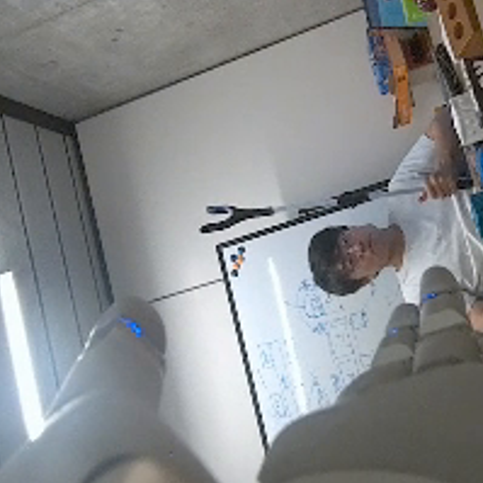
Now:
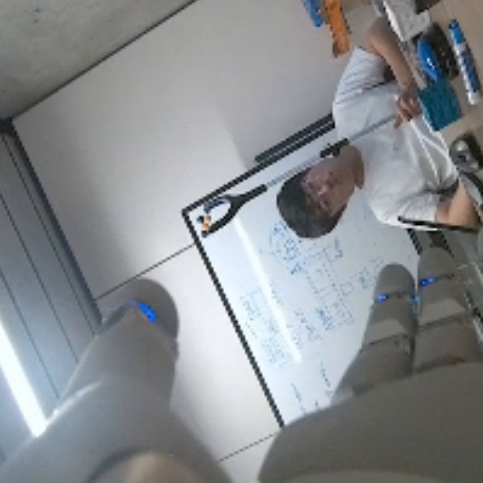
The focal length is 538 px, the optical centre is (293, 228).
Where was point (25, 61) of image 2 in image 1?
[98, 73]
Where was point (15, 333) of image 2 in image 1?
[34, 333]
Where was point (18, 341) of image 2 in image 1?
[35, 339]
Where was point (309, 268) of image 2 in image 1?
[331, 330]
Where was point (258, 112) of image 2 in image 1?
[309, 166]
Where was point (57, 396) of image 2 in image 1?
[60, 402]
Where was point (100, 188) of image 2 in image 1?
[144, 205]
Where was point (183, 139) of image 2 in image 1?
[232, 175]
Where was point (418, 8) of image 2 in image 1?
out of view
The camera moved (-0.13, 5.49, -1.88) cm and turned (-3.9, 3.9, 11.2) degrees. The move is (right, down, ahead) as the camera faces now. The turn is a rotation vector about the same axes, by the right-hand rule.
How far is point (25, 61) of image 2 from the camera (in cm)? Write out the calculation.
Match in image 1: (98, 73)
Lens distortion: small, but non-square pixels can throw off triangulation
Depth by eye ≈ 209.6 cm
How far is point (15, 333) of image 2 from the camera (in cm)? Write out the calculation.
Match in image 1: (34, 333)
Lens distortion: small, but non-square pixels can throw off triangulation
Depth by eye ≈ 192.9 cm
